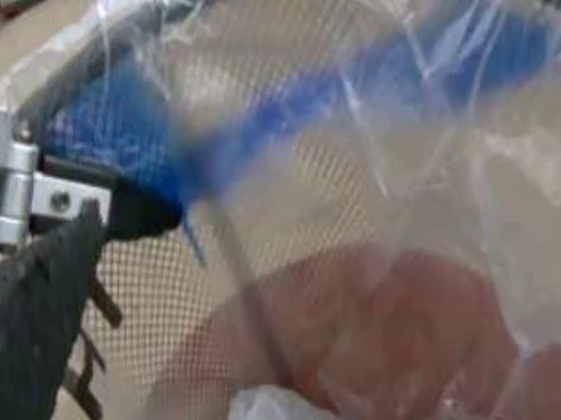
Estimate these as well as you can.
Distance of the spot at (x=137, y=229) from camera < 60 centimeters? yes
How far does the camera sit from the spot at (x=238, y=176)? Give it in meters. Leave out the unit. 0.256
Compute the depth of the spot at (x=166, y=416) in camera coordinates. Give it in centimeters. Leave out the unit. 27.3
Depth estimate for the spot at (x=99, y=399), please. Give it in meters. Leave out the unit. 0.242
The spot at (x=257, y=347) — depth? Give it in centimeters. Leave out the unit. 29.6
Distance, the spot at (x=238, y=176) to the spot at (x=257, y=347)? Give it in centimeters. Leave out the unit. 7.3
